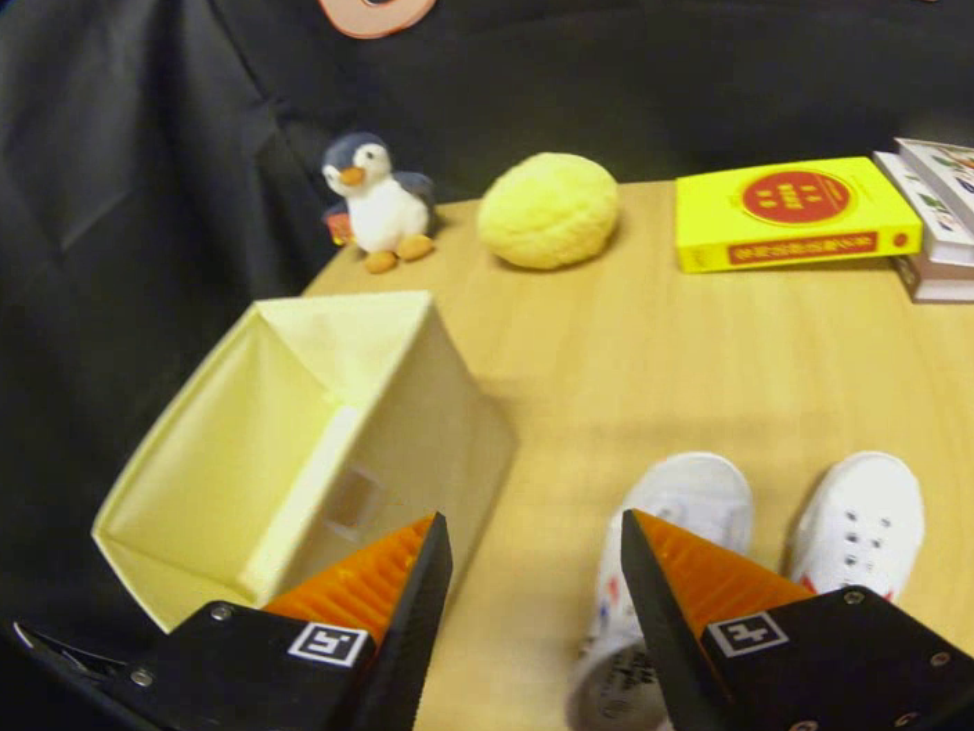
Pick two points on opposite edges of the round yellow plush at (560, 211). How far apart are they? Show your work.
Actual size: about 15.7 cm
Edge pixels: (479, 211), (617, 211)
Size in the image = 617 - 479 = 138 px
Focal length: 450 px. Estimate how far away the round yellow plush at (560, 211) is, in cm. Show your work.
Distance = focal length * actual size / size in the image = 450 * 15.7 / 138 = 51.2 cm
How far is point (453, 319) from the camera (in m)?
0.524
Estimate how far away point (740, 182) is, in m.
0.498
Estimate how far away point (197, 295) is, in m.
0.821
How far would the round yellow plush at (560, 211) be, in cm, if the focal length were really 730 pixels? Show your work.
Distance = focal length * actual size / size in the image = 730 * 15.7 / 138 = 83.1 cm
